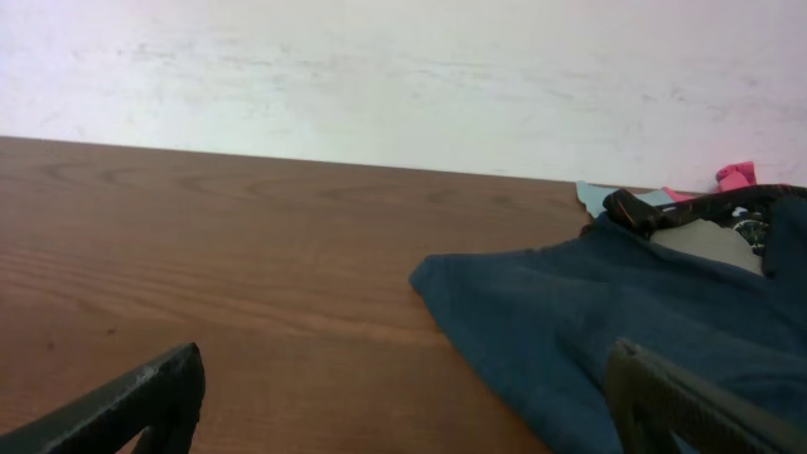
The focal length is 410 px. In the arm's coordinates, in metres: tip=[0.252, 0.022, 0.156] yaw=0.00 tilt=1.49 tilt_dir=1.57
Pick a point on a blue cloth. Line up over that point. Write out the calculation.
Blue cloth: at (534, 308)
Going straight down, the gripper lands: below the picture
Gap right in the picture ≈ 0.110 m
Gap up in the picture ≈ 0.188 m
Picture right, in the arm's axes = (cos(yaw), sin(yaw)) = (cos(0.00), sin(0.00)) = (1.000, 0.000)
Picture up, in the arm's axes = (-sin(yaw), cos(yaw)) = (0.000, 1.000)
Move = gap right × picture right + gap up × picture up = 0.110 × (1.000, 0.000) + 0.188 × (0.000, 1.000) = (0.110, 0.188) m
Goal = tip + move = (0.252, 0.022) + (0.110, 0.188) = (0.362, 0.210) m
Distance to move = √(0.110² + 0.188²) = 0.218 m
Already lined up (within 0.02 m)? 0.218 ≥ 0.02, so no
